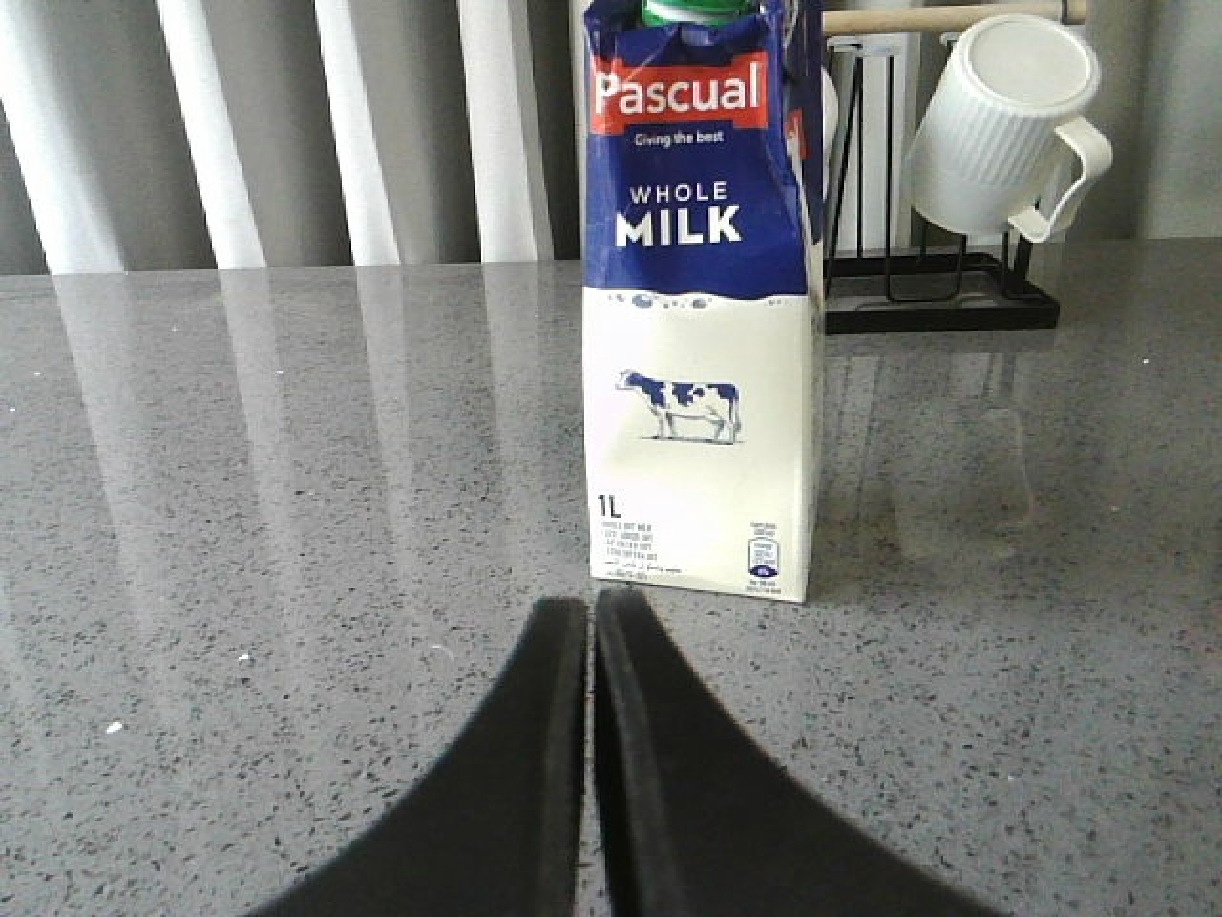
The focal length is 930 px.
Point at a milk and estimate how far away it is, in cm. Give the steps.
Location: (705, 308)
Edge pixels: (583, 300), (812, 300)
Apparent size = 812 - 583 = 229 px
Physical size ~ 6.7 cm
Depth = focal length * physical size / apparent size = 930 * 6.7 / 229 = 27.2 cm
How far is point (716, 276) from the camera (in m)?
0.271
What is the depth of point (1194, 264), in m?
0.675
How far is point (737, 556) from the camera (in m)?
0.310
